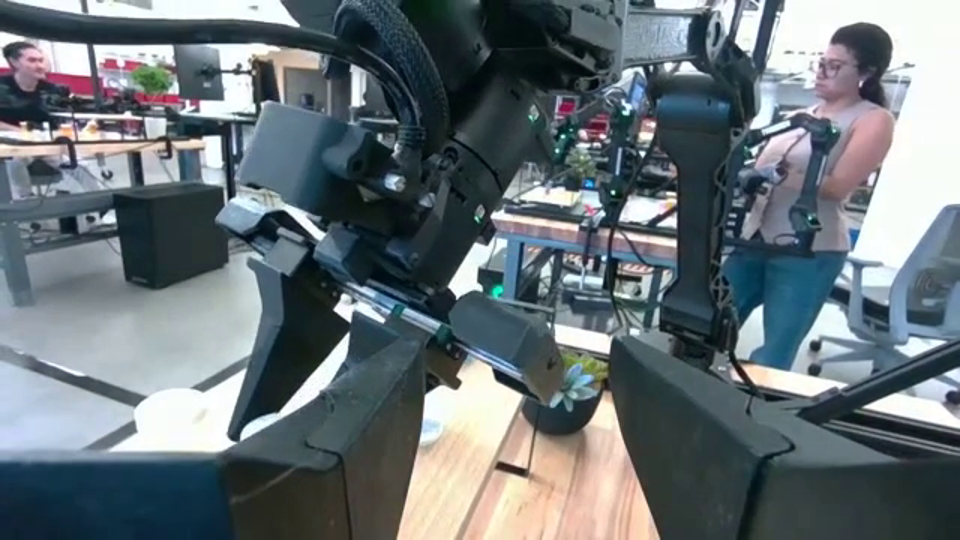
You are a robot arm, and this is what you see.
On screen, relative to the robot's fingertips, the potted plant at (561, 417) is lower.
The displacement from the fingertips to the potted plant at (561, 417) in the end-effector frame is 0.073 m to the right, 0.270 m down and 0.345 m forward.
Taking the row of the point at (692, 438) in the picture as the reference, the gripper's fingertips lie above it.
